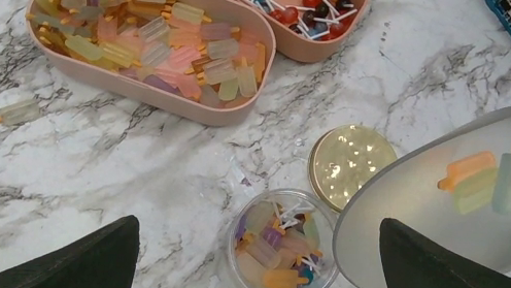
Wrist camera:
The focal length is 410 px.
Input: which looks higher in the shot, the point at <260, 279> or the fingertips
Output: the fingertips
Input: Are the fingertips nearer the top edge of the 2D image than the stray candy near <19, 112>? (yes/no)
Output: no
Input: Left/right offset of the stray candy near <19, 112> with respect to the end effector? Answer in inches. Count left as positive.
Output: +7.9
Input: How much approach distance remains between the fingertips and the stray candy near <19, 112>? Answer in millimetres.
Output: 166
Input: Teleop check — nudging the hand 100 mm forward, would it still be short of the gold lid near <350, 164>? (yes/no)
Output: yes
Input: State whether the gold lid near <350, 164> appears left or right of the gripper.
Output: right
